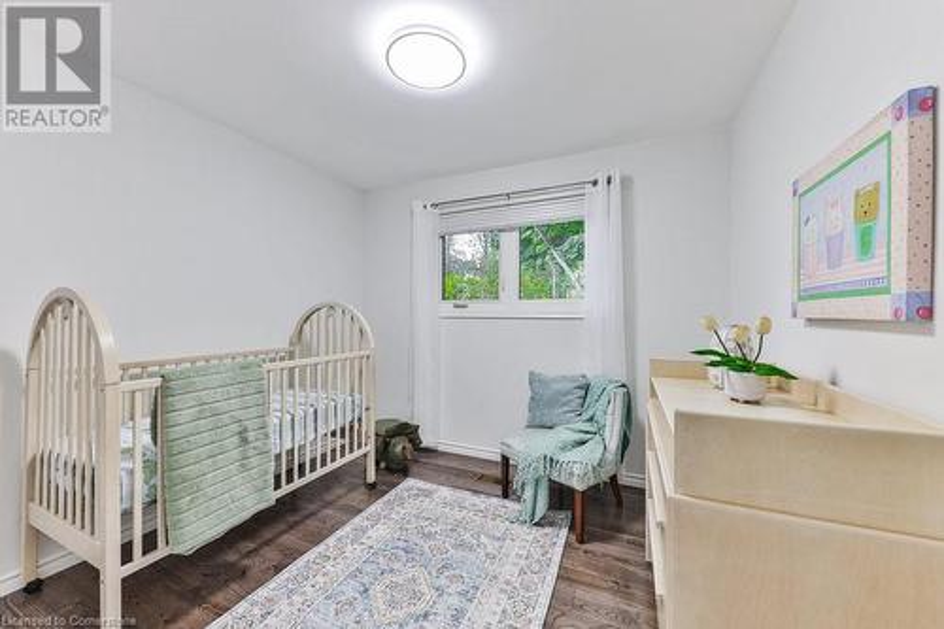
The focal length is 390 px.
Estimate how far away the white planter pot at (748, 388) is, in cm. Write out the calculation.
Edge pixels: (723, 386), (767, 386)
True span ≈ 12.5 cm
Span in the image = 767 - 723 = 44 px
Depth = focal length × true span / span in the image = 390 × 12.5 / 44 = 110.8 cm
